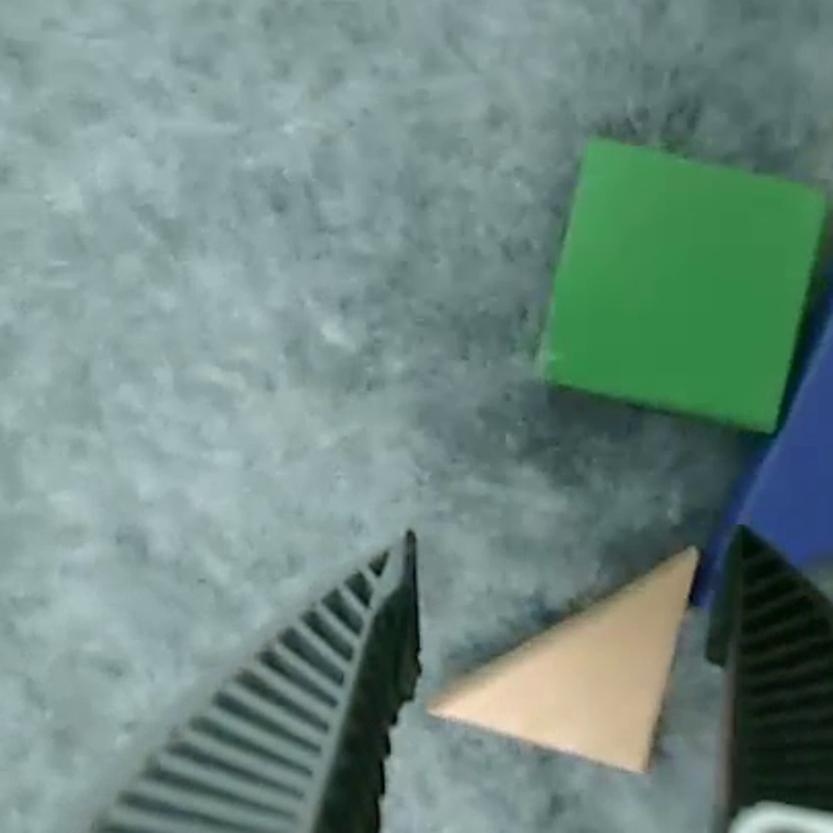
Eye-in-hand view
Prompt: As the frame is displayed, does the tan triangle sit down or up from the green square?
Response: down

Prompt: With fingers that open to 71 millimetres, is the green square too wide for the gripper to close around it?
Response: No.

